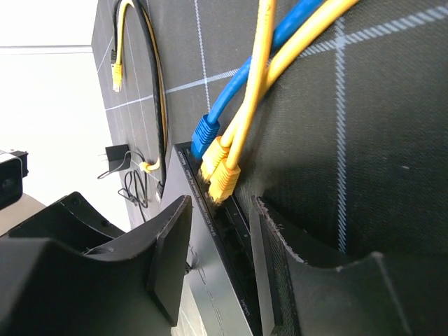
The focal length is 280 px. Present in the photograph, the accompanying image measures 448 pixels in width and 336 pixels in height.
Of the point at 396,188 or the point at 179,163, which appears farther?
the point at 179,163

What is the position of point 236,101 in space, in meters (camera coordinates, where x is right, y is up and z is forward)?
(0.006, 0.036, 0.149)

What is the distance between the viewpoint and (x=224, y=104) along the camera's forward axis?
14.3 centimetres

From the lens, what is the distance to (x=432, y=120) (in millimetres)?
69

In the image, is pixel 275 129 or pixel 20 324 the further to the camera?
pixel 275 129

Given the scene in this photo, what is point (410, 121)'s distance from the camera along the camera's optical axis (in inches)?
2.90

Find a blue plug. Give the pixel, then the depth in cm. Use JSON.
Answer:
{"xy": [204, 130], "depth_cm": 15.9}

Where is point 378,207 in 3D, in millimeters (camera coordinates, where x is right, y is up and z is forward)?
(50, -13, 88)

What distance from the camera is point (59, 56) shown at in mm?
790

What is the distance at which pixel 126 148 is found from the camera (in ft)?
1.803

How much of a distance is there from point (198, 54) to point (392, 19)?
0.128m

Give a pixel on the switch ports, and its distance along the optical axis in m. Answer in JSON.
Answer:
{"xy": [225, 226], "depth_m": 0.162}

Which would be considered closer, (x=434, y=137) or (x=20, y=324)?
(x=20, y=324)

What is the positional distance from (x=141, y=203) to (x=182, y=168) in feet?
1.246

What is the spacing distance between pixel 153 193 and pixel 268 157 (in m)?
0.319

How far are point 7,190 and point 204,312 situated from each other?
7.06 inches

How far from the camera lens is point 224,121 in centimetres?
16.5

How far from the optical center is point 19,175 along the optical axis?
217 millimetres

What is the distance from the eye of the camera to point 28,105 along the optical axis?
77.4 centimetres
